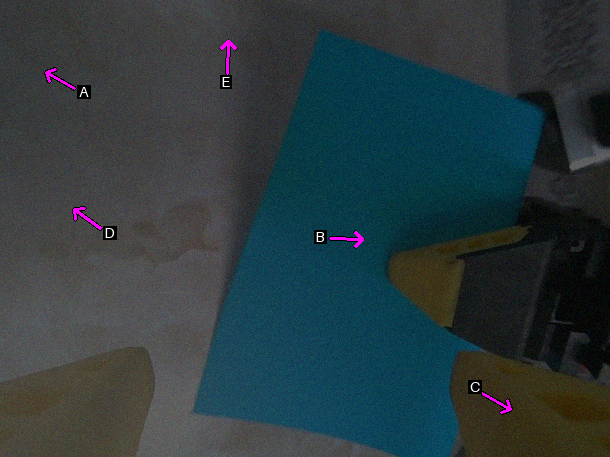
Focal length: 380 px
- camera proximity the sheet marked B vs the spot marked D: spot marked D
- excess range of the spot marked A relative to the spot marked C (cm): 7.0
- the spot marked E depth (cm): 20.1
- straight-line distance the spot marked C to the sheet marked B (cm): 11.8
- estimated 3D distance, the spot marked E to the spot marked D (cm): 12.0
